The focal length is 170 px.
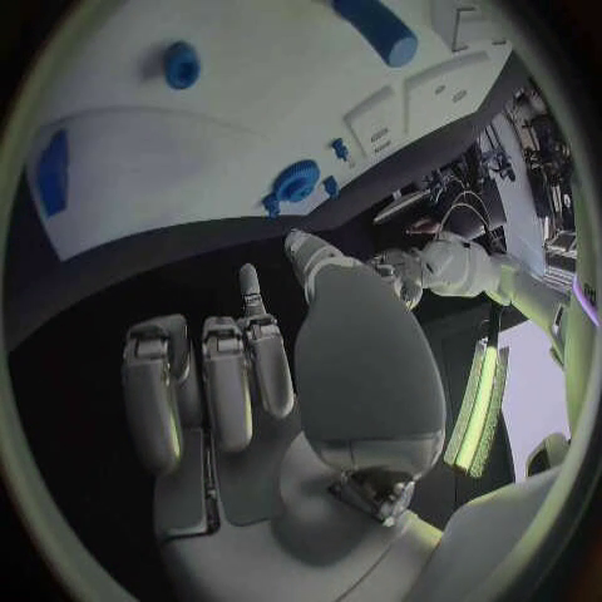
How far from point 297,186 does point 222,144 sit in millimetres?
105

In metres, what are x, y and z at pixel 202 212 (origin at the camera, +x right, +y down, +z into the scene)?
(-0.104, -0.079, 0.161)

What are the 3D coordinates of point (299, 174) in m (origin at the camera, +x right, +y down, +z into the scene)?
(0.003, -0.114, 0.170)

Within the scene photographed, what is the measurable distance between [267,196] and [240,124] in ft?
0.384

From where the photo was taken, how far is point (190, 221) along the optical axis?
161mm

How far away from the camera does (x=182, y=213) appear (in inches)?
5.54

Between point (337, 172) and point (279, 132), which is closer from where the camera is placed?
point (279, 132)

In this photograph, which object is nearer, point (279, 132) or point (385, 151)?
point (279, 132)

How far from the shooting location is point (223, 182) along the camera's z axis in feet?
0.451

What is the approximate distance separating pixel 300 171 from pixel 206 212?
4.41 inches

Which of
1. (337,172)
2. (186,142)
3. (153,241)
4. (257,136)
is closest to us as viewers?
(186,142)

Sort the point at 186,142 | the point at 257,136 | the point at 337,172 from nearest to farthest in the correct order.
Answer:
the point at 186,142, the point at 257,136, the point at 337,172

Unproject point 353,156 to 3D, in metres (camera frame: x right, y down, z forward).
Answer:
(0.080, -0.163, 0.197)

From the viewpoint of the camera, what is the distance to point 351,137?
0.153 m

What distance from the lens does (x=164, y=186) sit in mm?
96

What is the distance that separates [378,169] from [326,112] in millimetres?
234

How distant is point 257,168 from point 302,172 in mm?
53

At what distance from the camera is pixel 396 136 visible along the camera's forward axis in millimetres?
163

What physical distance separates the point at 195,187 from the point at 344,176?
23.3cm

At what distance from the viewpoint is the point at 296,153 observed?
0.490 ft

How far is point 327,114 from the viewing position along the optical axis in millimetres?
110

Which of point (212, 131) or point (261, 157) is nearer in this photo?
point (212, 131)

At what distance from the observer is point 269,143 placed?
0.119 meters
